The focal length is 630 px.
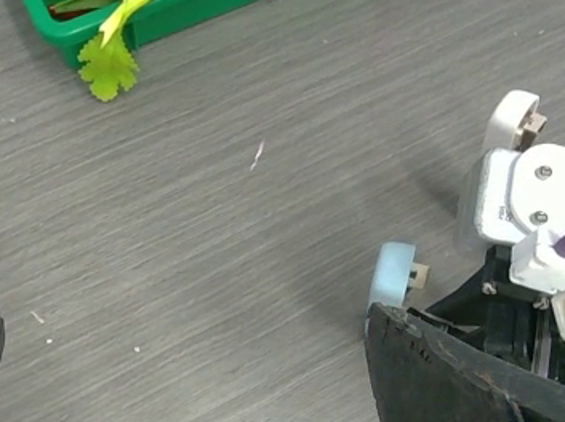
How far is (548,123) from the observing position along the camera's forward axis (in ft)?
1.637

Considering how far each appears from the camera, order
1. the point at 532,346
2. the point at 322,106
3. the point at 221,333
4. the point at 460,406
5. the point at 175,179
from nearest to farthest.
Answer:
the point at 460,406 < the point at 532,346 < the point at 221,333 < the point at 175,179 < the point at 322,106

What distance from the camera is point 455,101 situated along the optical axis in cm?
49.3

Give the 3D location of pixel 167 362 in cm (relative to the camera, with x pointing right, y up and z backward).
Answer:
(-7.2, -9.5, -38.5)

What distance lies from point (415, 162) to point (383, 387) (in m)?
0.343

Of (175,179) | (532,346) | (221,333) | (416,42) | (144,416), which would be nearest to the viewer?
(532,346)

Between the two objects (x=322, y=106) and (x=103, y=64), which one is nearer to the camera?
(x=103, y=64)

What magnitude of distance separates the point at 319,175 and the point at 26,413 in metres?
0.250

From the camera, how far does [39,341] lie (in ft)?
1.230

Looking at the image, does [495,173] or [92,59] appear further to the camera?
[92,59]

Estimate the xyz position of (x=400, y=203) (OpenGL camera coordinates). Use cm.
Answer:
(8.1, 0.4, -45.4)

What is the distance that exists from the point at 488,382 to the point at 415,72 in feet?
1.395

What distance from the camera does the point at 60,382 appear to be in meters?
0.368

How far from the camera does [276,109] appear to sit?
0.465m

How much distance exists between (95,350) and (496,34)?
1.276 ft

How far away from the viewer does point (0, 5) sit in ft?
1.512

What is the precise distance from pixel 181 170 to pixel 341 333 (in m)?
0.154

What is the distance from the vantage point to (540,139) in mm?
490

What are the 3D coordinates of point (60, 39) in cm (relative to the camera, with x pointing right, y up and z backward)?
(-14.2, 11.0, -39.2)

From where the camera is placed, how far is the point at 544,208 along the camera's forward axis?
0.244 metres

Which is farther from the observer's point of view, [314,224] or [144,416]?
[314,224]

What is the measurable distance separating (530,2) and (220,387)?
0.395 metres

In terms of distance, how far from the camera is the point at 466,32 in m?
0.519
